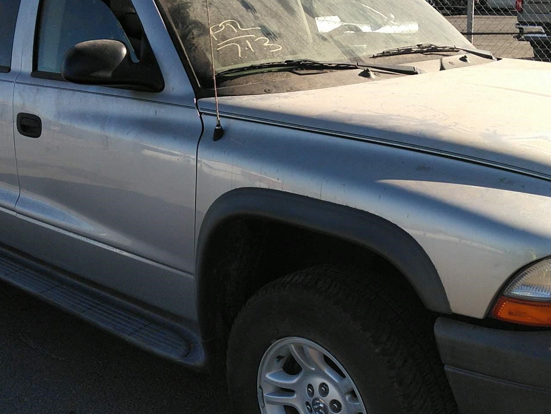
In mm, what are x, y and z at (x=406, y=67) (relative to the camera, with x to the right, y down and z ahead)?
(543, -579, 3555)

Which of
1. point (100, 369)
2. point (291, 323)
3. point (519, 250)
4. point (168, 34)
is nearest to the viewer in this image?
point (519, 250)

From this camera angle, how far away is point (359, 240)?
252cm

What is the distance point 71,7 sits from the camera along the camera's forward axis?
3810 mm

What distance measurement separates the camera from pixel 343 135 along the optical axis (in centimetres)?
275

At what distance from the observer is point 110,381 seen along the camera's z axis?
398 cm

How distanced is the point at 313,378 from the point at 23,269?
198 cm

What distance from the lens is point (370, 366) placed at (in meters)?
2.49

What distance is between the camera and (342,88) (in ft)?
10.6

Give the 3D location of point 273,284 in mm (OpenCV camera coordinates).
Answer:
(-6, 254, 2820)

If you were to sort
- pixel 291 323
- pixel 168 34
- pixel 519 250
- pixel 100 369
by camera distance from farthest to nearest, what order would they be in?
pixel 100 369 → pixel 168 34 → pixel 291 323 → pixel 519 250

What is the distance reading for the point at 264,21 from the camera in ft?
11.5

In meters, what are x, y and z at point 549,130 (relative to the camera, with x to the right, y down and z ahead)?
(0.87, -0.24, 2.69)

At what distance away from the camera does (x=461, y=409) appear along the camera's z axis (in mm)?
2387

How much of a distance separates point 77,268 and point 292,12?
145 centimetres

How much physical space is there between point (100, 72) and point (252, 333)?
44.1 inches

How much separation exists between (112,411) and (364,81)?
176 centimetres

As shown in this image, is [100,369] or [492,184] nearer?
[492,184]

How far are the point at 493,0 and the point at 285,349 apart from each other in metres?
20.3

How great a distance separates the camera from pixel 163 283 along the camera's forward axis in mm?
3358

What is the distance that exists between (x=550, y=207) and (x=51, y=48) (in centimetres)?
242

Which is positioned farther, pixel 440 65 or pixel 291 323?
pixel 440 65

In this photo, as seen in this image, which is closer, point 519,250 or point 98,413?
point 519,250
